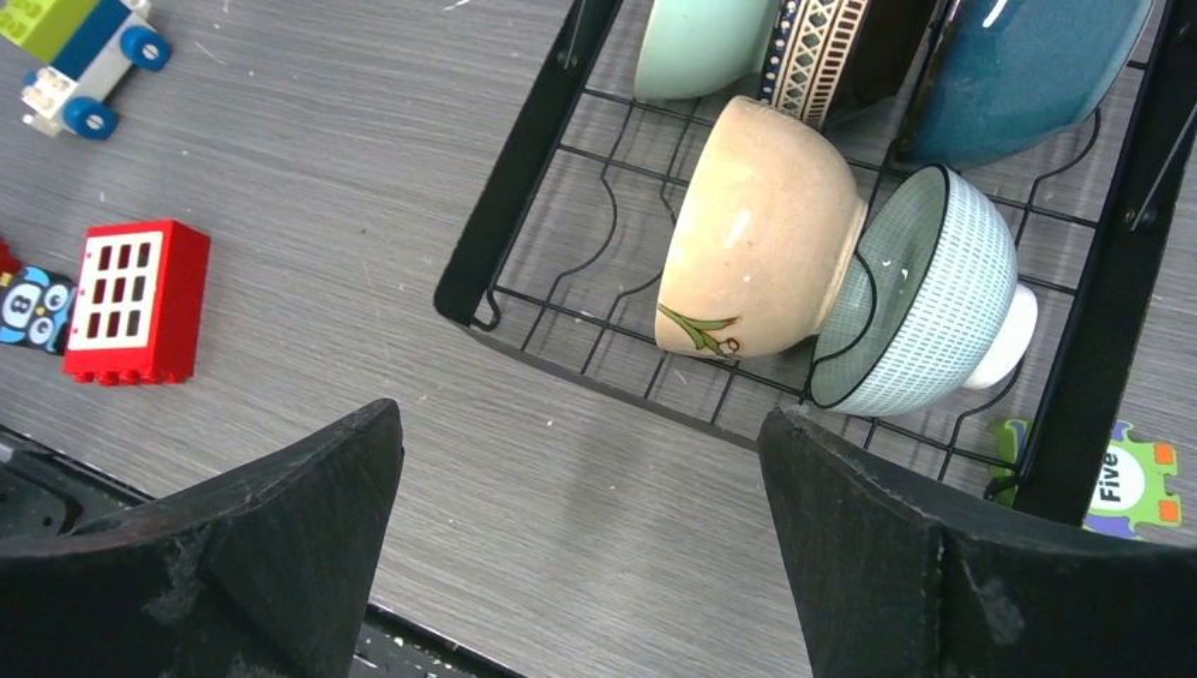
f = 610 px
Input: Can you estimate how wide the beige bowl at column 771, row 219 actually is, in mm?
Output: Around 68mm.
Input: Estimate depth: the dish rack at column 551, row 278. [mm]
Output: Around 360mm.
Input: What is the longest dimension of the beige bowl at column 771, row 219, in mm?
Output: Around 96mm.
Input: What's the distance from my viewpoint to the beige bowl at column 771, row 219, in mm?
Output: Around 223mm.
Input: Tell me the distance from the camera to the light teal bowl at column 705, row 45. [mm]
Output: Around 280mm.
